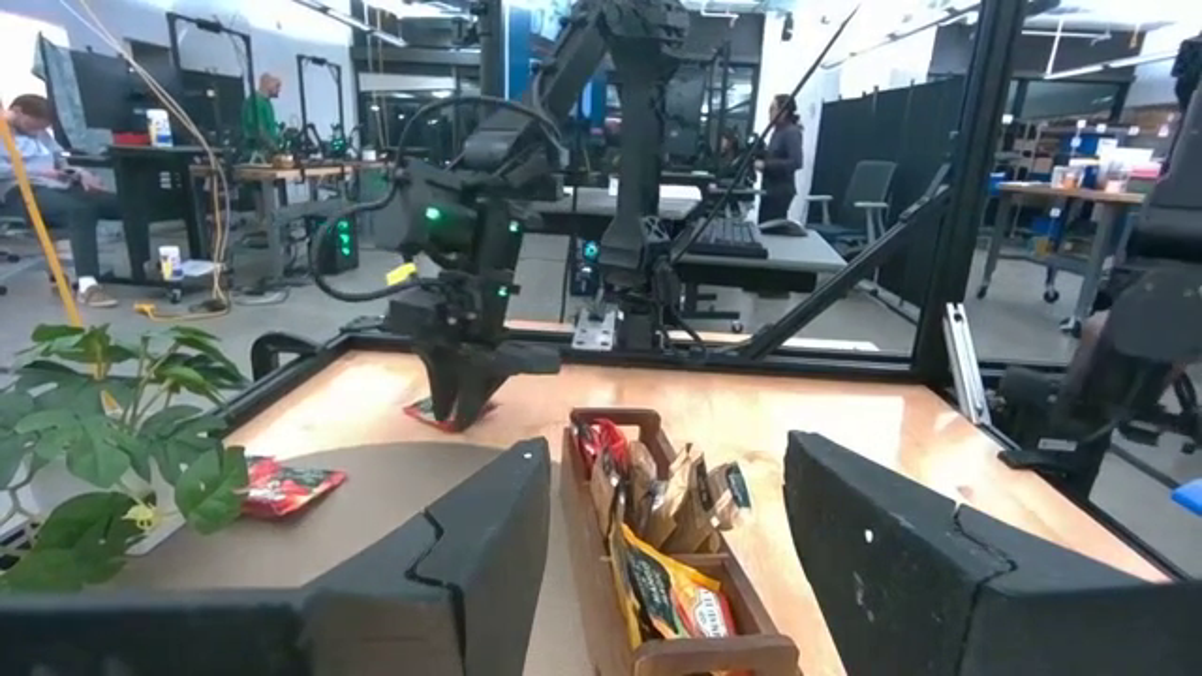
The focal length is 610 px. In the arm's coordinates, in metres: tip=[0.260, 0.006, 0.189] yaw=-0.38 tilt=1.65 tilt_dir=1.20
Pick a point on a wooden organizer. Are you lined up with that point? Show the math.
Wooden organizer: pixel (757, 650)
Spot straight below the gripper: below the image
Offset right in the image ≈ 0.058 m
Offset up in the image ≈ 0.103 m
Image right, in the arm's axes = (cos(yaw), sin(yaw)) = (cos(-0.38), sin(-0.38)) = (0.929, -0.371)
Image up, in the arm's axes = (-sin(yaw), cos(yaw)) = (0.371, 0.929)
Move = offset right · image right + offset up · image up = 0.058 · (0.929, -0.371) + 0.103 · (0.371, 0.929) = (0.092, 0.074) m
New position = tip + move = (0.260, 0.006) + (0.092, 0.074) = (0.352, 0.080) m
Distance to move = √(0.092² + 0.074²) = 0.118 m
Lined up (within 0.02 m)? 0.118 ≥ 0.02, so no
